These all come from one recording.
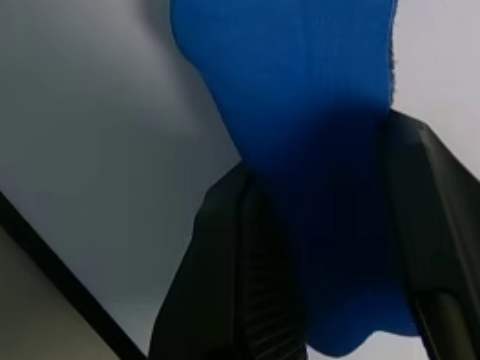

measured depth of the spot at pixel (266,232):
12.2cm
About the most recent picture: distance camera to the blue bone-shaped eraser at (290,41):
12.0cm
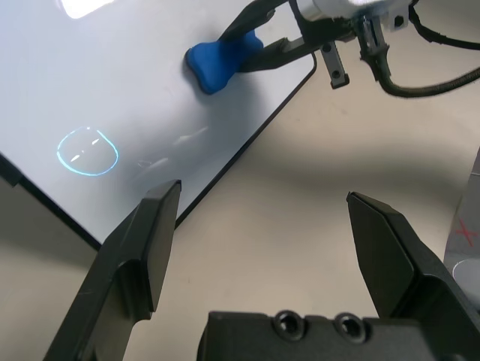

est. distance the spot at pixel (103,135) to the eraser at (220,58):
11.8cm
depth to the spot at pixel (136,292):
8.2cm
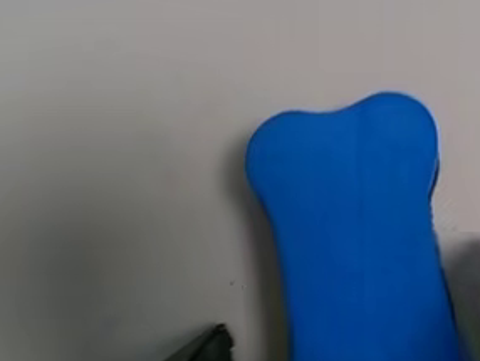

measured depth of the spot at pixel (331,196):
13.4cm
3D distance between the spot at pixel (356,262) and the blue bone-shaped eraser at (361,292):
0.6cm
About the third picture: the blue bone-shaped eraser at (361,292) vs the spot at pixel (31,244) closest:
the blue bone-shaped eraser at (361,292)
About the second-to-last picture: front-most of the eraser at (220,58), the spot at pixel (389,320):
the spot at pixel (389,320)
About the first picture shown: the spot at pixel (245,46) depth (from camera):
12.2cm
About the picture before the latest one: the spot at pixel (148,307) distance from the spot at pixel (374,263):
7.4cm
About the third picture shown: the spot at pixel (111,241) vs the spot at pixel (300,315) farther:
the spot at pixel (111,241)
